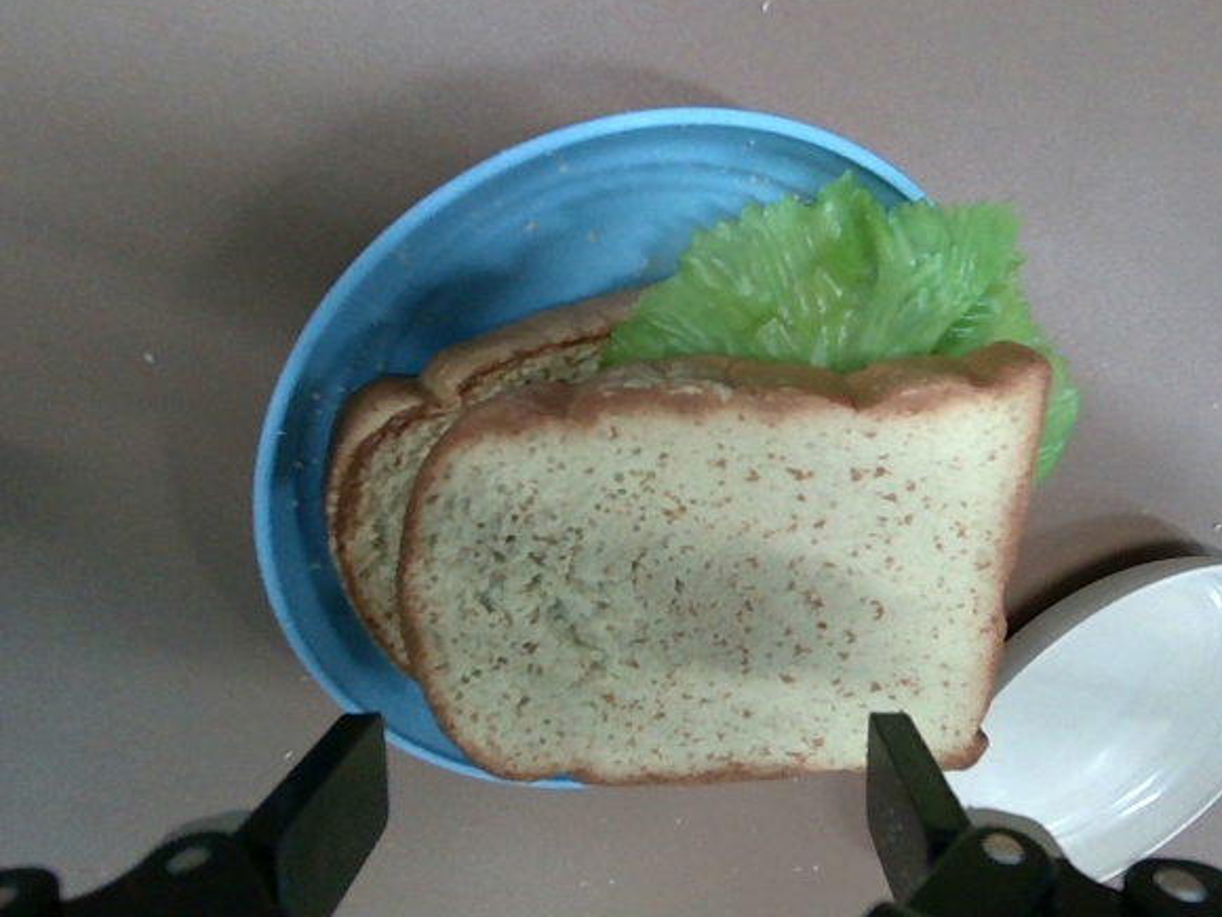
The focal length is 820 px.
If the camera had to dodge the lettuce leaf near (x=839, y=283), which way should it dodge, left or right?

left

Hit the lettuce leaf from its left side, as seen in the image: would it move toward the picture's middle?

no

